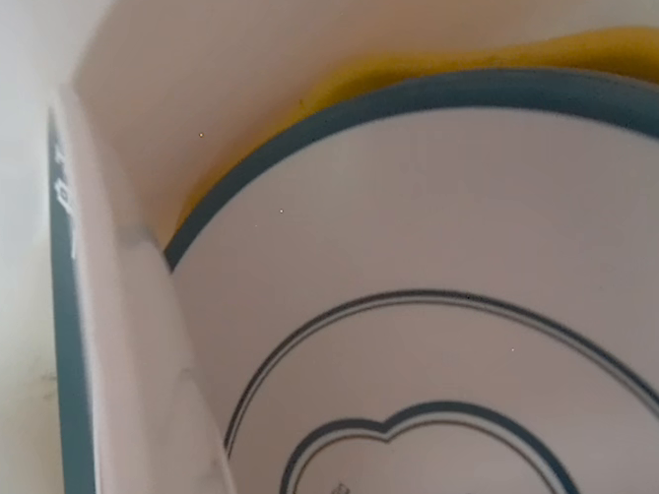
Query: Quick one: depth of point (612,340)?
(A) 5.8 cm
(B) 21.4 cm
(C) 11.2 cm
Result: C
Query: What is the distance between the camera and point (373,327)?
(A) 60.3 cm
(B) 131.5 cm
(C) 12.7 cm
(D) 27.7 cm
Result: C
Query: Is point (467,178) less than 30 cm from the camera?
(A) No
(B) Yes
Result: B
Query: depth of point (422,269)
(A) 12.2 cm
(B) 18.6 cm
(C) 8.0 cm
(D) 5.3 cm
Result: A
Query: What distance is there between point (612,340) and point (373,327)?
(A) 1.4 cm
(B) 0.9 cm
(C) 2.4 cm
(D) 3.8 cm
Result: D
